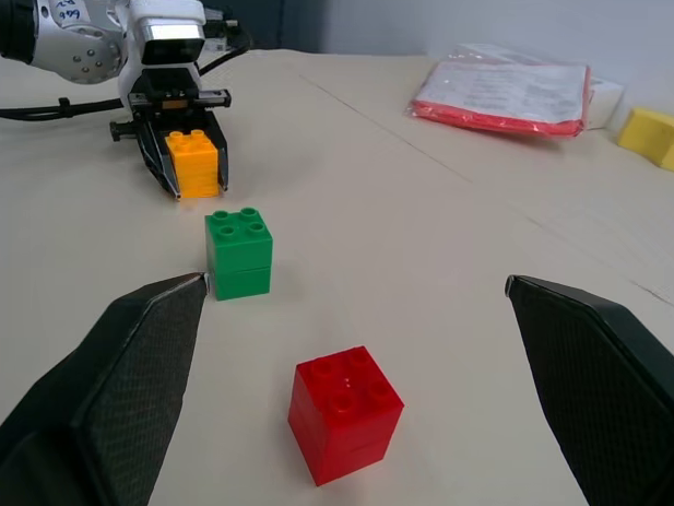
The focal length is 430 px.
Question: Find the depth of the red cube at (x=346, y=413).
1) 24 centimetres 2) 16 centimetres
Answer: 2)

Question: Which is the closer of the two, the green cube at (x=239, y=254) or the held orange-yellow cube at (x=194, y=162)?
1) the held orange-yellow cube 2) the green cube
Answer: 2)

Question: How far is point (x=178, y=163) from me, looking through this camera?
1) 139 centimetres 2) 65 centimetres 3) 30 centimetres
Answer: 3)

